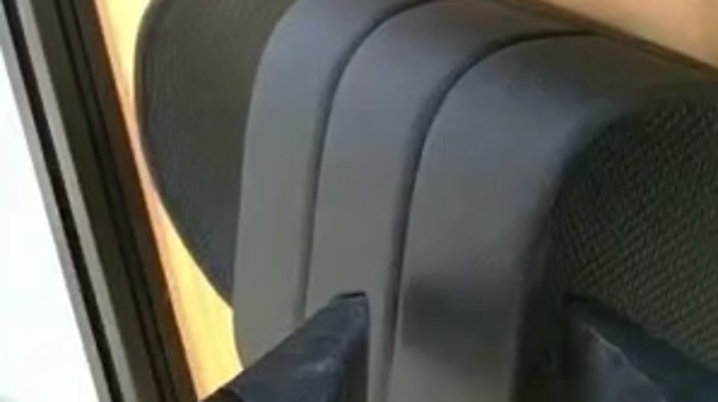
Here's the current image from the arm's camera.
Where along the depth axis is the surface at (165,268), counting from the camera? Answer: It's roughly 9.2 inches from the lens.
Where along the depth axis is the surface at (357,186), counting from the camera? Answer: It's roughly 4.9 inches from the lens.
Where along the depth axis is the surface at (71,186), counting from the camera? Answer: It's roughly 9.0 inches from the lens.
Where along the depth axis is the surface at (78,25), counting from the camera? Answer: It's roughly 8.7 inches from the lens.
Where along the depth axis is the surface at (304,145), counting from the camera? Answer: It's roughly 5.2 inches from the lens.
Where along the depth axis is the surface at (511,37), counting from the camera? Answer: It's roughly 4.5 inches from the lens.
